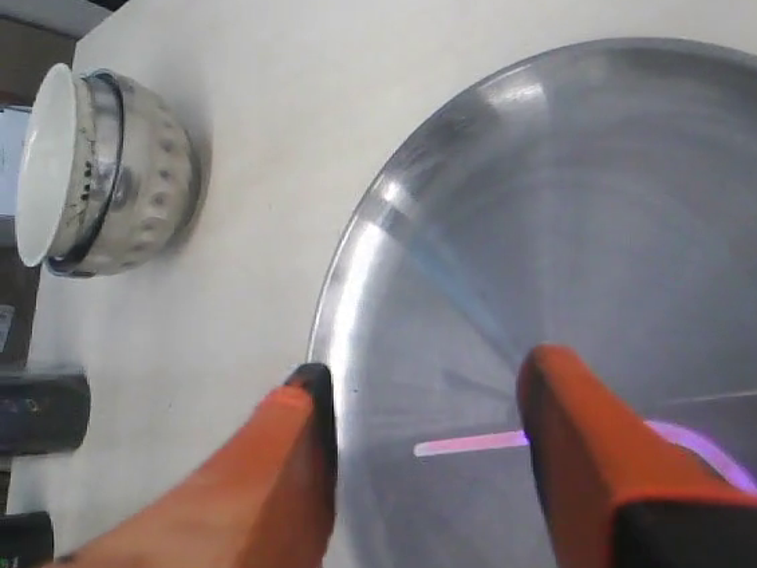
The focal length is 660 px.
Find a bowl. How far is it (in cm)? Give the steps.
Pixel: (114, 176)
Edge pixels: (96, 275), (121, 76)
Size in the image = √((121 - 96)² + (275 - 76)²) = 201 px
Physical size ≈ 12.7 cm
Distance from the camera = focal length · physical size / size in the image = 660 · 12.7 / 201 = 41.7 cm
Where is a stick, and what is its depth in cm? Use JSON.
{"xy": [469, 444], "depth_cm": 25.9}
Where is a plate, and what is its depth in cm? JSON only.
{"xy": [604, 189], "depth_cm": 23.4}
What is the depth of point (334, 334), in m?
0.311
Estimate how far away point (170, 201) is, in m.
0.419
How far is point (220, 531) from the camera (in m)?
0.068
